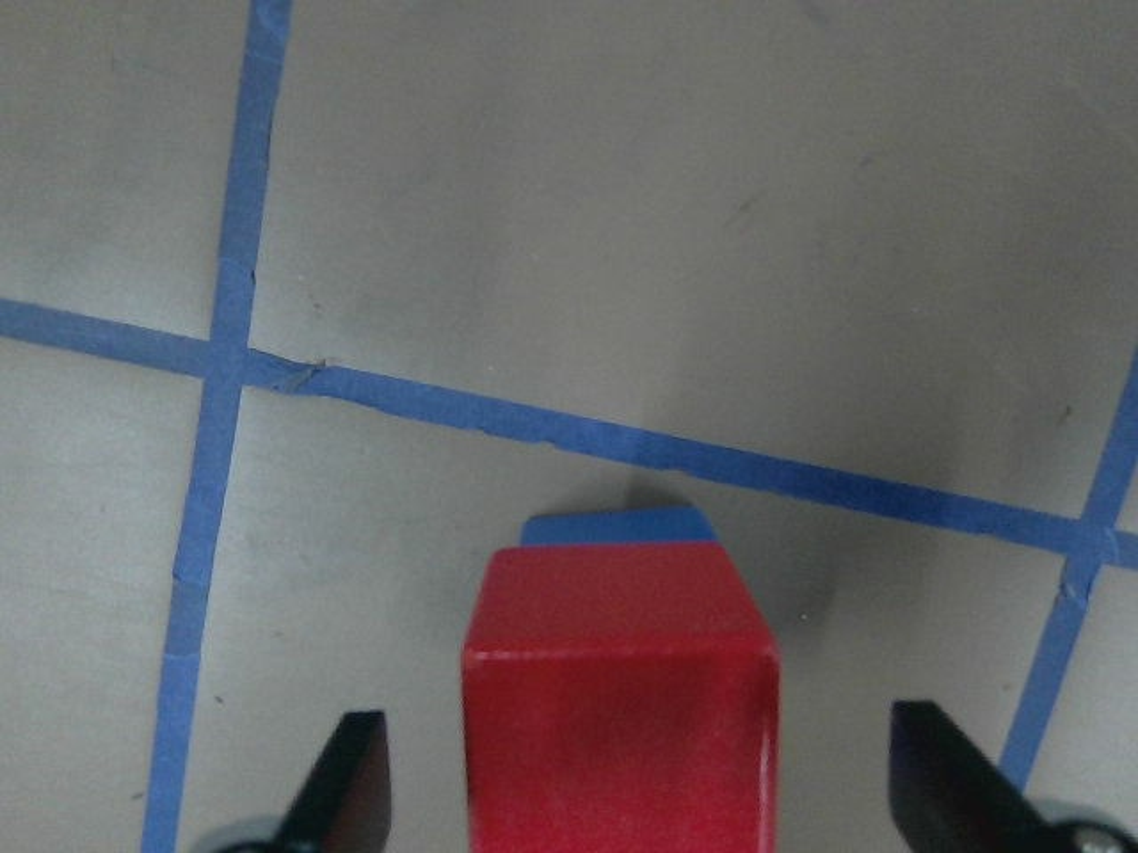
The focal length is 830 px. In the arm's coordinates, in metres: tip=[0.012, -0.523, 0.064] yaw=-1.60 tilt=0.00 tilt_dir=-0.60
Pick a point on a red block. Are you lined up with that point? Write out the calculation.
Red block: pixel (623, 661)
Spot straight below the gripper: (633, 724)
Gap right in the picture: about -0.004 m
Gap up in the picture: about 0.024 m
Picture right, in the arm's axes = (cos(yaw), sin(yaw)) = (cos(-1.60), sin(-1.60)) = (-0.029, -1.000)
Picture up, in the arm's axes = (-sin(yaw), cos(yaw)) = (1.000, -0.029)
Move = gap right * picture right + gap up * picture up = -0.004 * (-0.029, -1.000) + 0.024 * (1.000, -0.029) = (0.024, 0.003) m
Target = tip + move = (0.012, -0.523) + (0.024, 0.003) = (0.036, -0.520) m
Length of the move = sqrt(0.024^2 + 0.003^2) = 0.024 m
Lined up (within 0.02 m)? 0.024 >= 0.02, so no
